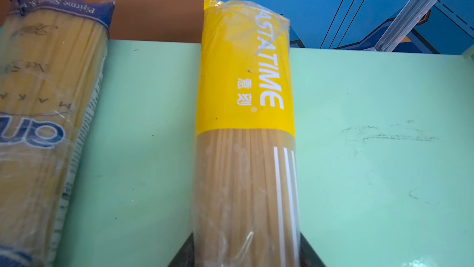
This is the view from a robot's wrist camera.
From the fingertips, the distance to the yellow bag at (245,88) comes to 3.4 inches.
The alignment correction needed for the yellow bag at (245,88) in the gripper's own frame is 0.1 inches to the right and 2.3 inches up.
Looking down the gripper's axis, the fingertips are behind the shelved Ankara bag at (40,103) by 2.1 inches.
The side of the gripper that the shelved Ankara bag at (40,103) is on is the left.
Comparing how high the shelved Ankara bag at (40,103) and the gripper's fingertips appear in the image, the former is higher.
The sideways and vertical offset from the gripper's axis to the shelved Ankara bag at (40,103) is 5.1 inches to the left and 2.1 inches up.
